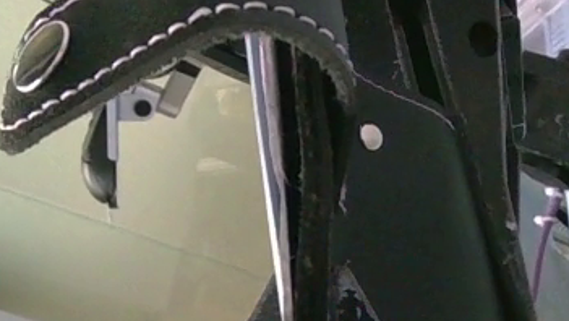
[INFO] viewer distance to point (57, 279): 2.00 m
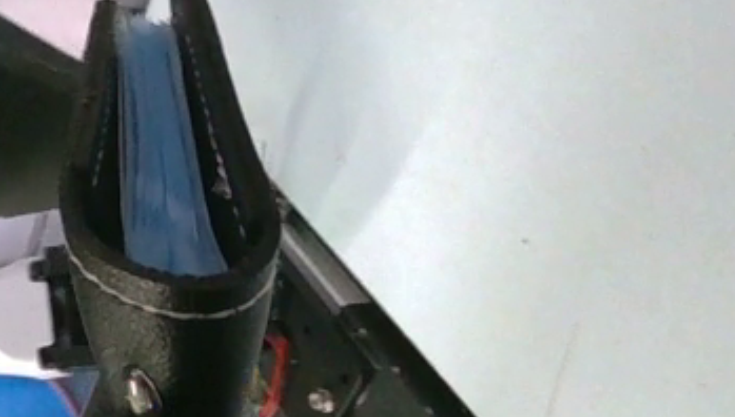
[INFO] viewer distance to point (236, 49): 0.61 m
